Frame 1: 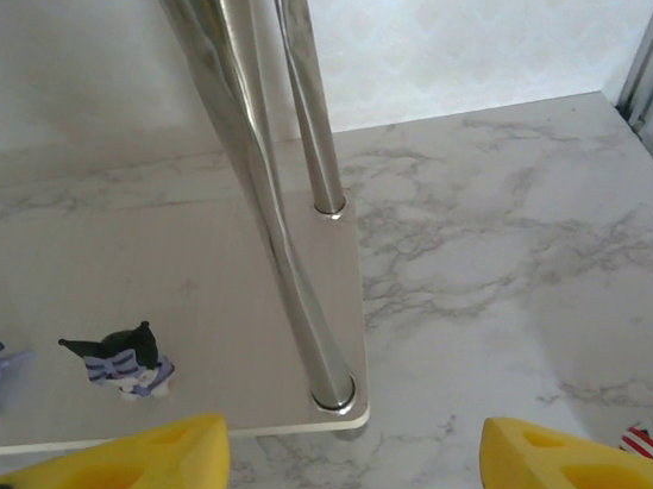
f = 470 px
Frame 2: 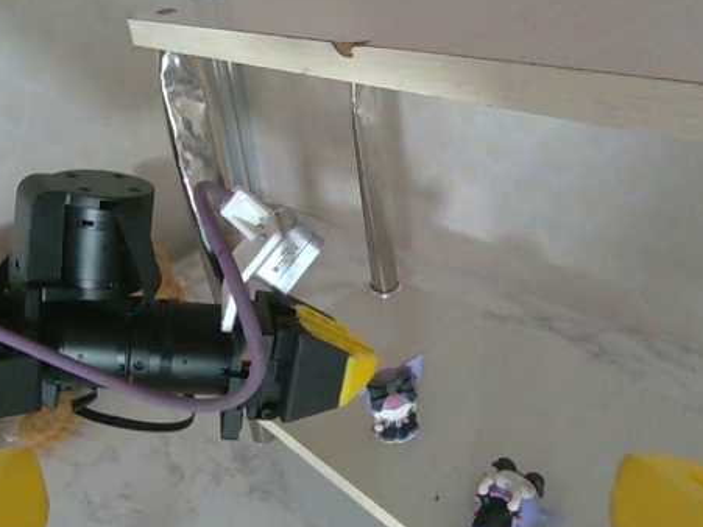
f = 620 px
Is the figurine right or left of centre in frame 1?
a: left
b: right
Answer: a
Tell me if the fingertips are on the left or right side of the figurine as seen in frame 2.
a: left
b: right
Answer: a
